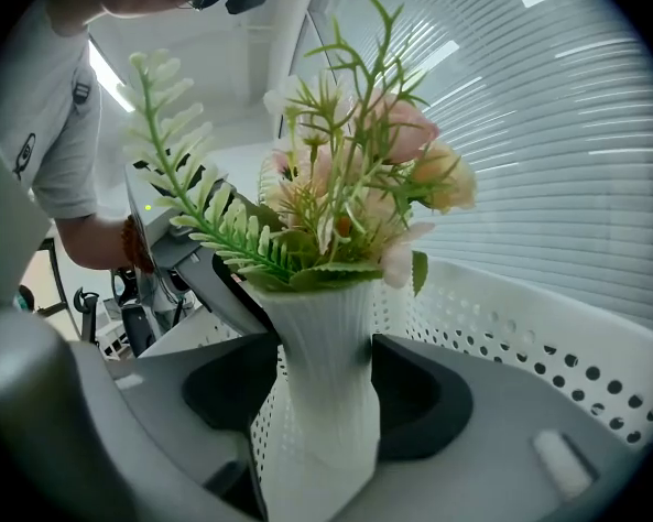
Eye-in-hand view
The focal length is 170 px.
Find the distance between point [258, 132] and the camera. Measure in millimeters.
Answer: 2308 millimetres
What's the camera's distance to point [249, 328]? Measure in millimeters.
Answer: 109 millimetres
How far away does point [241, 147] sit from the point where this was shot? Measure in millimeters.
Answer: 2292 millimetres
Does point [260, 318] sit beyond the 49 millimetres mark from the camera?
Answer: yep
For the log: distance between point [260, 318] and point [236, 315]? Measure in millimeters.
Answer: 18 millimetres
